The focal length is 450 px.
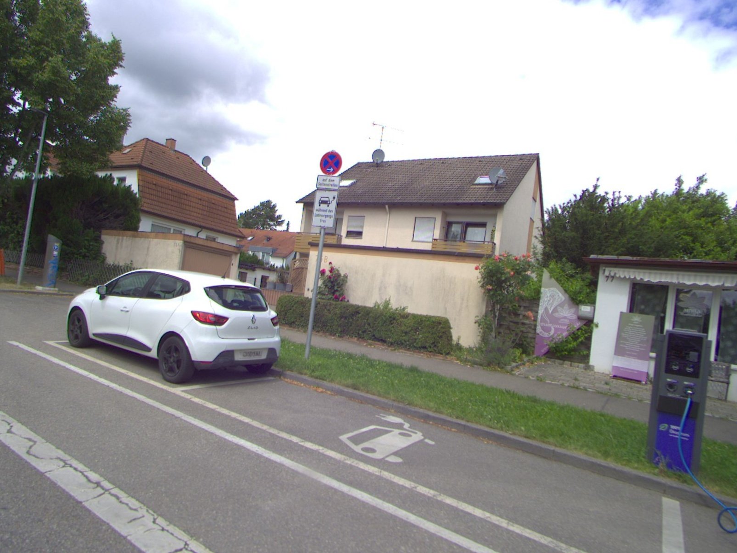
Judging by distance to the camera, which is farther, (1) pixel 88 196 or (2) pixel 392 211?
(2) pixel 392 211

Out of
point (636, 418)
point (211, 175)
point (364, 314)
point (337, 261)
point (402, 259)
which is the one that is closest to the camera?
point (636, 418)

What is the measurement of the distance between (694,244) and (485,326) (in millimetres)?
12402

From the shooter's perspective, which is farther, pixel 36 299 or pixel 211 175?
pixel 211 175

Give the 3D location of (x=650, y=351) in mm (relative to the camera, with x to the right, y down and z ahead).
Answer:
(6206, 1602, 10289)

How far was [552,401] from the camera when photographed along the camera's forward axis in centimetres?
721

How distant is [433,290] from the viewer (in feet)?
40.5

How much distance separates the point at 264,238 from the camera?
235ft

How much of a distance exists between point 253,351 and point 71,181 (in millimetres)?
18104

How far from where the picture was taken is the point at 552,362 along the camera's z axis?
11.6 m

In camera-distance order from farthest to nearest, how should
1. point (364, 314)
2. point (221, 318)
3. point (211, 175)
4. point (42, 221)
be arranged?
point (211, 175) > point (42, 221) > point (364, 314) > point (221, 318)

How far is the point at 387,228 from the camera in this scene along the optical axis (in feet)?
82.7

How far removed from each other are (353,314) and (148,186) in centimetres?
2165

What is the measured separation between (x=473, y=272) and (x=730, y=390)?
5778 mm

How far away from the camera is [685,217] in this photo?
1840 centimetres

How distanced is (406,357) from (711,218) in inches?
626

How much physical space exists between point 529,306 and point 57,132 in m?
22.0

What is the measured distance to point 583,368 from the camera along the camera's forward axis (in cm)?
1128

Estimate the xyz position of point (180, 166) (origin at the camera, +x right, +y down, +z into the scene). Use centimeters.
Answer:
(-1329, -751, 3178)

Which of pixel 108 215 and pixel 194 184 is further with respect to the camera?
pixel 194 184

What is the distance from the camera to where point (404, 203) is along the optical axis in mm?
24394

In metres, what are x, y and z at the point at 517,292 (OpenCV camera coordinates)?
(4.07, 0.44, 12.62)

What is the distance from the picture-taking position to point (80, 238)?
1990 cm
